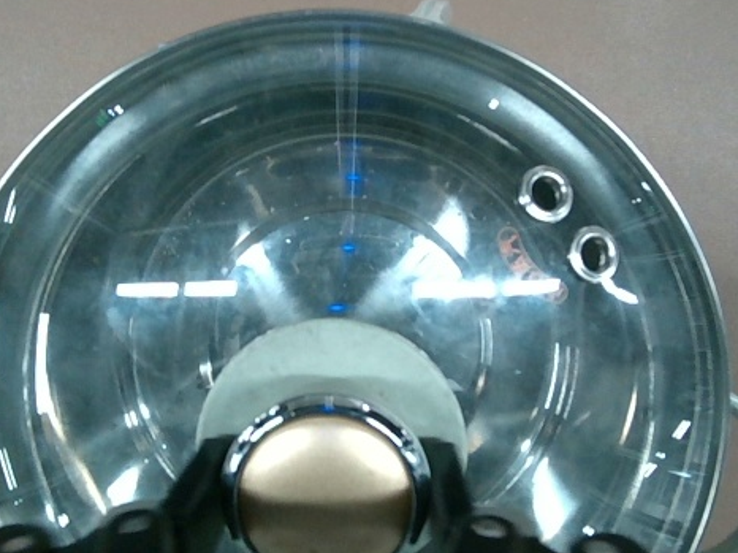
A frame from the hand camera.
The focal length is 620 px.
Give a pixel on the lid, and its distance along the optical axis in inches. x=331, y=273, 7.9 inches
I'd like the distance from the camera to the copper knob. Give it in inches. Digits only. 5.3
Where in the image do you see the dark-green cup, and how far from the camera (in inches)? Not in view
